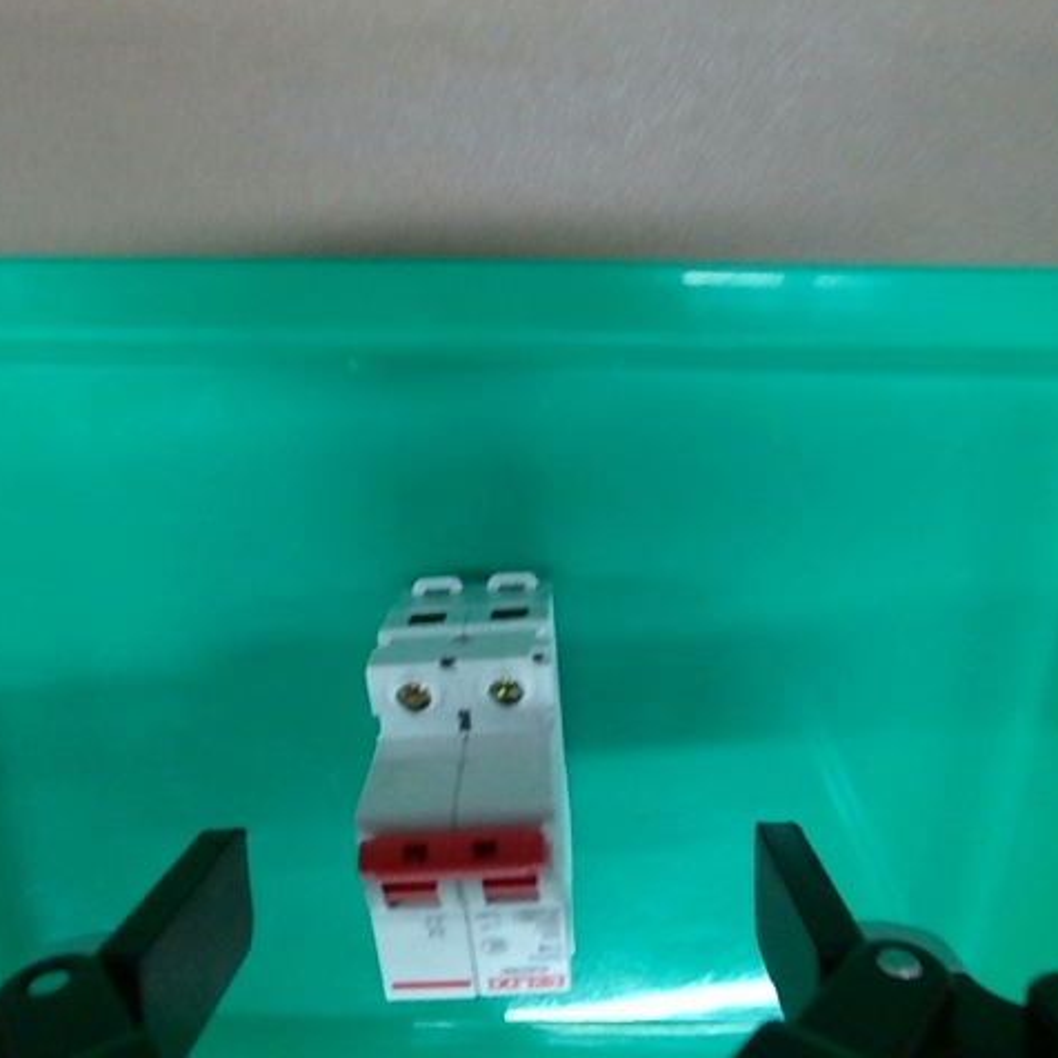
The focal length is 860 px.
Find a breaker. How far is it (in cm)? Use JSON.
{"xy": [461, 814], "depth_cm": 15.1}
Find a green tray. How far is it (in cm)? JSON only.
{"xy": [896, 541], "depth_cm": 20.1}
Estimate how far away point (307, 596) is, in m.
0.205
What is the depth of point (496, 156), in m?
0.172
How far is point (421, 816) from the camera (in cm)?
15.1
